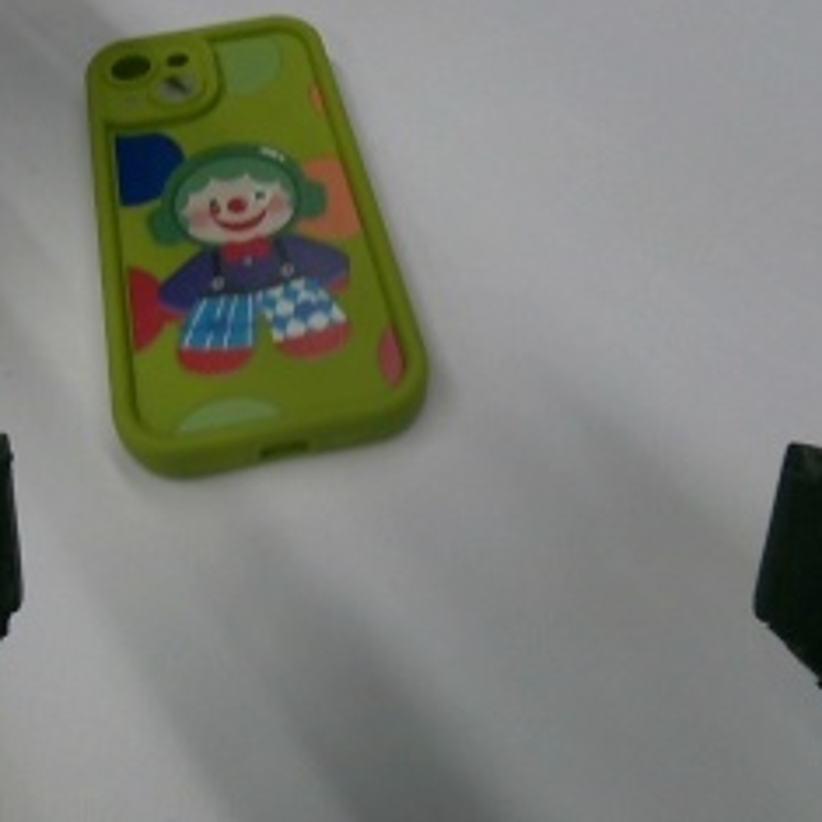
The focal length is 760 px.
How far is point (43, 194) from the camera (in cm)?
23.0
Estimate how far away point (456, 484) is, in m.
0.177
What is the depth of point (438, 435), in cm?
18.3
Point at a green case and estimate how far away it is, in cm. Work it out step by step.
Position in the image: (264, 330)
Endpoints: (104, 266), (380, 222)
Apparent span = √((380 − 104)² + (266 − 222)²) = 279 px
Actual span ≈ 7.4 cm
Depth = focal length × actual span / apparent span = 760 × 7.4 / 279 = 20.2 cm
